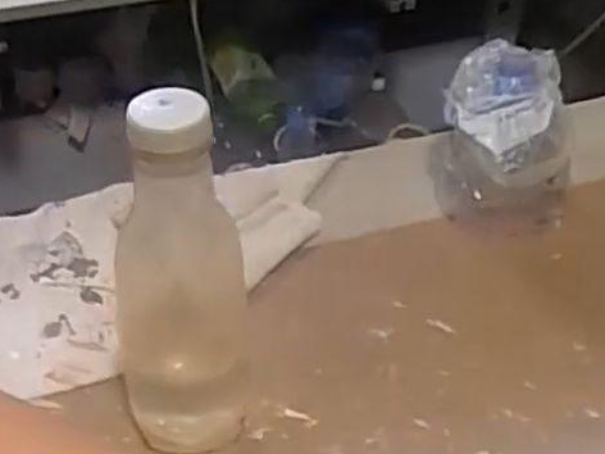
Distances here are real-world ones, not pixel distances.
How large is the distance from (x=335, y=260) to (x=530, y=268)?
0.474ft

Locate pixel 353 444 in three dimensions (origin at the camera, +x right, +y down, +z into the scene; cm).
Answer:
(3.1, 13.5, 54.7)

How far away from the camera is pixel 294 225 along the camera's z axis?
0.719m

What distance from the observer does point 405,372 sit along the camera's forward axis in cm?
59.5

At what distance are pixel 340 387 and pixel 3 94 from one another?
129.2cm

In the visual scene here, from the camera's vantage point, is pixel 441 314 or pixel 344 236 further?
pixel 344 236

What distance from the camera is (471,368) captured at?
591 mm

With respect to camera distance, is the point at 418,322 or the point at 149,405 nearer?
the point at 149,405

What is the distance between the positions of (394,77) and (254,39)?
35.4 centimetres

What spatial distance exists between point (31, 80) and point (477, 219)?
1.151 m

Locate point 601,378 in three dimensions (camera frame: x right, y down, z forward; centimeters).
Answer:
(19.3, 9.9, 59.7)

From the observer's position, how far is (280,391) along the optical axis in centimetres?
56.8

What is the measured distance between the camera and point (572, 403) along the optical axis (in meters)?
0.577

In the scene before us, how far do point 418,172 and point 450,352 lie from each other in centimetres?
23.0

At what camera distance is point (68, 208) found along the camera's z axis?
0.748m

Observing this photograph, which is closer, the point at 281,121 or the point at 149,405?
the point at 149,405

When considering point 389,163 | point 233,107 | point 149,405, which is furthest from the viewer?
point 233,107

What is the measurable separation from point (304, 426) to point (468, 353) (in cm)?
12.7

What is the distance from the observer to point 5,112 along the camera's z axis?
1.681 m

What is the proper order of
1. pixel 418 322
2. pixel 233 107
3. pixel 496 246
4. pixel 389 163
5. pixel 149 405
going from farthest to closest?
pixel 233 107, pixel 389 163, pixel 496 246, pixel 418 322, pixel 149 405

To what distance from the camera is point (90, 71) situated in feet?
5.274

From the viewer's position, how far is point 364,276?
0.676 metres

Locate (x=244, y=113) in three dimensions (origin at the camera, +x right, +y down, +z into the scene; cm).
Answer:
(-10.4, -20.0, 155.3)
